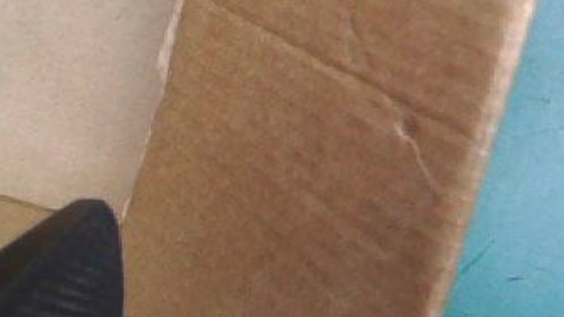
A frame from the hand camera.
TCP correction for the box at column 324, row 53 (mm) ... left: 14; up: 13
